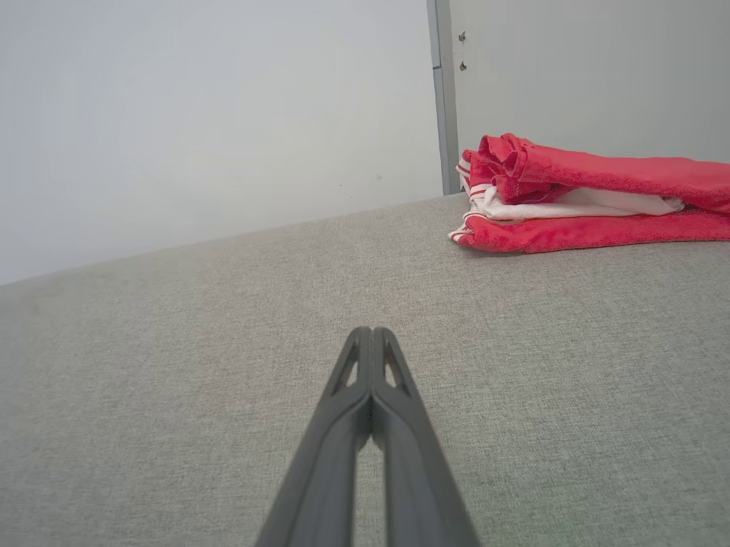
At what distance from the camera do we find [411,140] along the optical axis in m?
0.56

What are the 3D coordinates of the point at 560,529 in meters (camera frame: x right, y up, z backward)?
(0.073, -0.097, -0.138)

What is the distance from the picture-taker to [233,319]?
0.878ft

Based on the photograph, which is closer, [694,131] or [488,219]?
[488,219]

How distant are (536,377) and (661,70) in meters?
0.61

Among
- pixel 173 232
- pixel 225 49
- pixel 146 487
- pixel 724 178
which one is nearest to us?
pixel 146 487

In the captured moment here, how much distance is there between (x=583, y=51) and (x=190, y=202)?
25.11 inches

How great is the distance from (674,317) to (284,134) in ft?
1.67

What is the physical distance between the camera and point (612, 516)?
5.42 inches

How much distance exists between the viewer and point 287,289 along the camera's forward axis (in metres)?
0.29

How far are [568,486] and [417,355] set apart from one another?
0.299 feet

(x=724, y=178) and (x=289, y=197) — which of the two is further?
(x=289, y=197)

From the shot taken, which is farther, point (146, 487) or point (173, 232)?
point (173, 232)

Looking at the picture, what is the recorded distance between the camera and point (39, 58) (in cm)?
48.6

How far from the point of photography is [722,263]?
231 millimetres

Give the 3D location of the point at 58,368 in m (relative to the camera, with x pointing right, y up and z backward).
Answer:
(-0.219, -0.068, -0.263)

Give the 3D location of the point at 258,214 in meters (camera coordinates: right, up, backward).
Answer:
(-0.176, 0.098, -0.624)

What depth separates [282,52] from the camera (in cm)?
48.8

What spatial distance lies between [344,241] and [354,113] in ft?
0.93

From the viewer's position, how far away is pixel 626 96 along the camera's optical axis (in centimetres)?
56.0

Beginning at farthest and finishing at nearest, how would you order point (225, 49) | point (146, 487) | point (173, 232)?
point (173, 232) > point (225, 49) > point (146, 487)

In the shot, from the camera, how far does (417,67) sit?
1.638 ft

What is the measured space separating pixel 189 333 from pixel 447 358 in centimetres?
17.8
